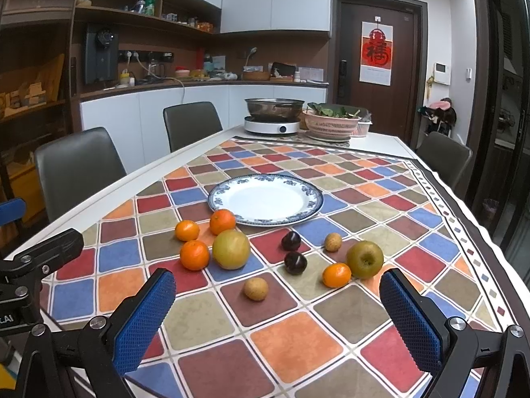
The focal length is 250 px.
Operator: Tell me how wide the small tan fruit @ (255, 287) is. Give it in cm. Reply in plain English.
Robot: Width-wise, the small tan fruit @ (255, 287) comes in at 2.8 centimetres.
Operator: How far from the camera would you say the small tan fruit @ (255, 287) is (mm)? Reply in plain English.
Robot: In camera coordinates, the small tan fruit @ (255, 287) has a depth of 252 millimetres.
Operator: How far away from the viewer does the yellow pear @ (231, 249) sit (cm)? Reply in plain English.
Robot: The camera is separated from the yellow pear @ (231, 249) by 28.7 centimetres.
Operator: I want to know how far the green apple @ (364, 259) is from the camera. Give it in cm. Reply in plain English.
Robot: Measured from the camera, the green apple @ (364, 259) is 28.0 centimetres away.
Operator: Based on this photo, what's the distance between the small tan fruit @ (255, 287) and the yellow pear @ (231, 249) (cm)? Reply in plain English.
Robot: The Euclidean distance from the small tan fruit @ (255, 287) to the yellow pear @ (231, 249) measures 5.8 centimetres.
